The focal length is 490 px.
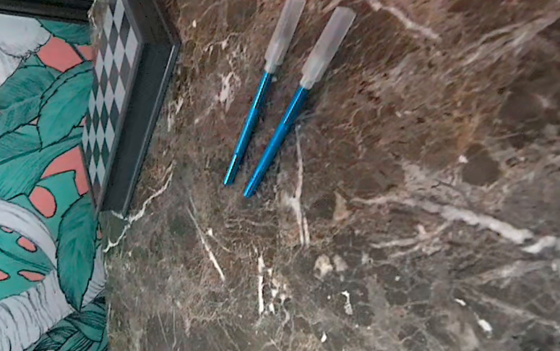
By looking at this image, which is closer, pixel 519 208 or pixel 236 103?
pixel 519 208

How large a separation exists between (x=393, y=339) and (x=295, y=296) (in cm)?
7.9

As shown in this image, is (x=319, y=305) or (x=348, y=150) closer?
(x=348, y=150)

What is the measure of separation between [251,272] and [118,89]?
251mm

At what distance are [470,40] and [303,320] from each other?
179mm

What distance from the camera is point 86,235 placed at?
0.728m

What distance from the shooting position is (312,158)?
30.2cm

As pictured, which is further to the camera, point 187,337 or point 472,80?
point 187,337

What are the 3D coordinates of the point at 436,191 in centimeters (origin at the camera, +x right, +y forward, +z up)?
(6.9, 23.2, -0.7)

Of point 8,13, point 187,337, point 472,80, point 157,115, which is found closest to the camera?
point 472,80

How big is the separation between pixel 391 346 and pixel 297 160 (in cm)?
11.6

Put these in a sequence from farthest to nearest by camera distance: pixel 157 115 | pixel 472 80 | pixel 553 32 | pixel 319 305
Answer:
pixel 157 115 > pixel 319 305 > pixel 472 80 > pixel 553 32

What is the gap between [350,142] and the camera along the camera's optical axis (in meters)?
0.276

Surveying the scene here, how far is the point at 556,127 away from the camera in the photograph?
7.53 inches

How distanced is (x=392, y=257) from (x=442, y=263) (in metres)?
0.029

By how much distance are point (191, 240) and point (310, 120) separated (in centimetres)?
19.2

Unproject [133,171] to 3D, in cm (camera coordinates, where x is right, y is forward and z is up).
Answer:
(-17.3, 55.0, 0.3)

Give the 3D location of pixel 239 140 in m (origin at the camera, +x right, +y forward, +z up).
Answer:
(-0.032, 0.356, 0.023)

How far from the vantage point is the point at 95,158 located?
1.898 ft

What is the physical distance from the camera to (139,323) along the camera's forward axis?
1.835 ft

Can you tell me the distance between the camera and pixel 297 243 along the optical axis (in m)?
0.315

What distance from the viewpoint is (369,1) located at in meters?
0.262

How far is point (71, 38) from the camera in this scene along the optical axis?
75.9 centimetres
